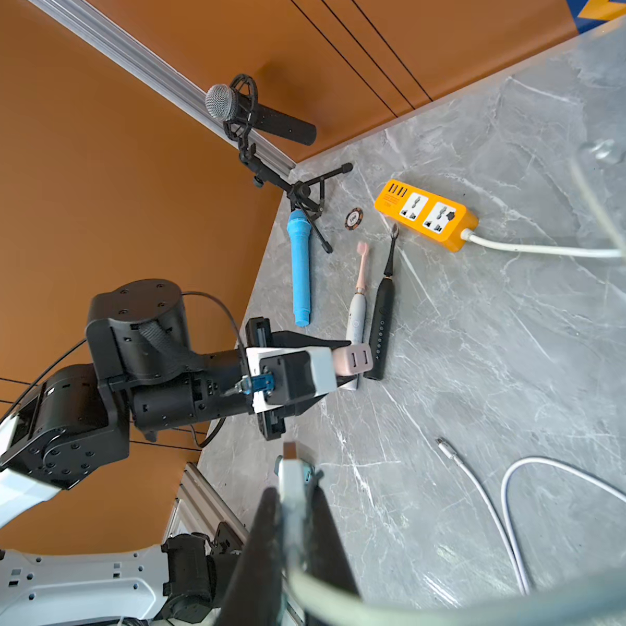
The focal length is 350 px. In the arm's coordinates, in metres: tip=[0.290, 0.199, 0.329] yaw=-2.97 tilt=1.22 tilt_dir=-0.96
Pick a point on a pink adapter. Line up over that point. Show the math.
Pink adapter: pixel (354, 360)
Going straight down, the gripper lands at: (607, 529)
Error right in the image ~ -0.124 m
Error up in the image ~ 0.132 m
Image right, in the arm's axes = (cos(yaw), sin(yaw)) = (cos(-2.97), sin(-2.97)) = (-0.985, -0.171)
Image up, in the arm's axes = (-sin(yaw), cos(yaw)) = (0.171, -0.985)
Move = error right * image right + error up * image up = -0.124 * (-0.985, -0.171) + 0.132 * (0.171, -0.985) = (0.145, -0.109) m
New position = tip + move = (0.290, 0.199) + (0.145, -0.109) = (0.435, 0.090) m
Distance to move = sqrt(0.145**2 + (-0.109)**2) = 0.181 m
Lined up already (within 0.02 m)? 0.181 >= 0.02, so no
